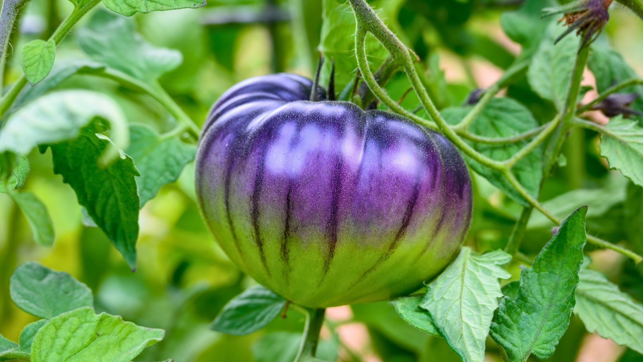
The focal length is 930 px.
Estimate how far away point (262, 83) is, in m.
0.341
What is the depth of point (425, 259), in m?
0.308
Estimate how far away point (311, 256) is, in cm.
29.7
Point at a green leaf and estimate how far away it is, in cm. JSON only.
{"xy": [103, 188], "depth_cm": 31.6}
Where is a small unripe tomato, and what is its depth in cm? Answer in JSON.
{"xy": [329, 194], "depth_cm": 28.8}
